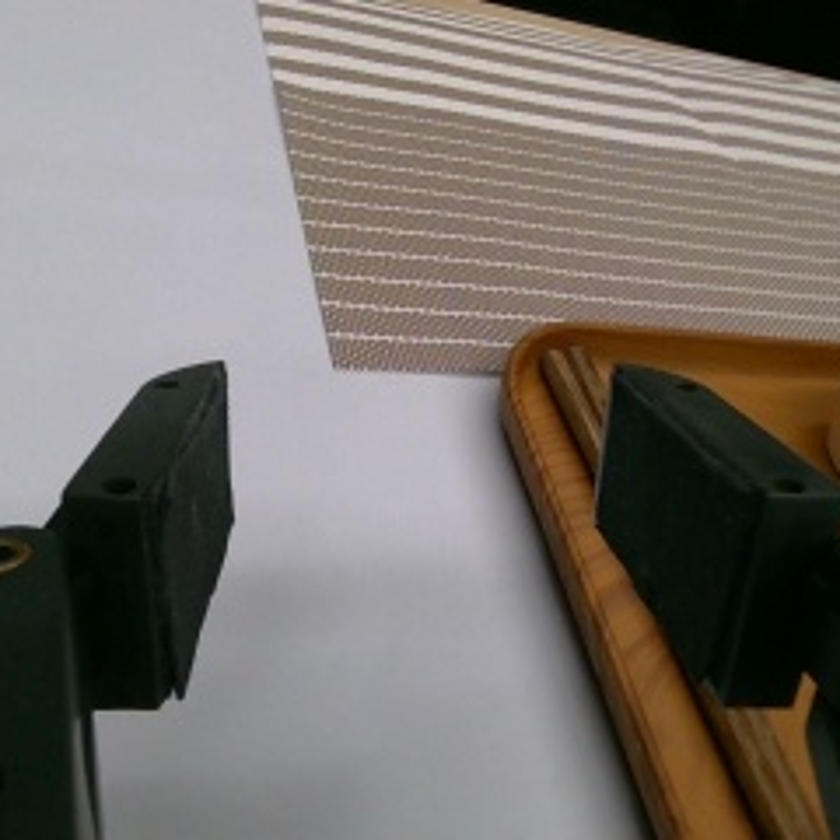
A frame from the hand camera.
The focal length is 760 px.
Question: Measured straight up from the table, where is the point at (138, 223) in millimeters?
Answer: It's 0 mm up.

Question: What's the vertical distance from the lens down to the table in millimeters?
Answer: It's 137 mm up.

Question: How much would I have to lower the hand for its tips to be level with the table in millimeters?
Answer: The tips are 57 mm up.

